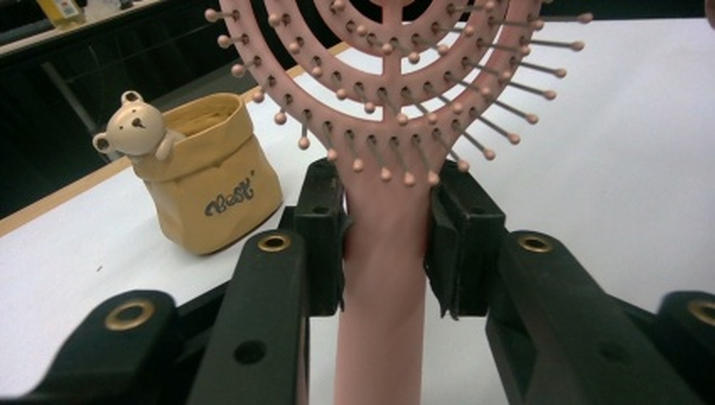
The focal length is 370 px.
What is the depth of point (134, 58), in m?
1.52
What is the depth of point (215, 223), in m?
0.23
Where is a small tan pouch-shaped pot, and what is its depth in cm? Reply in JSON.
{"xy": [215, 186], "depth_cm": 21.8}
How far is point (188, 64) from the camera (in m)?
1.65
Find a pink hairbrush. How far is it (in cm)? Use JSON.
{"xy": [383, 147], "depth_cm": 8.9}
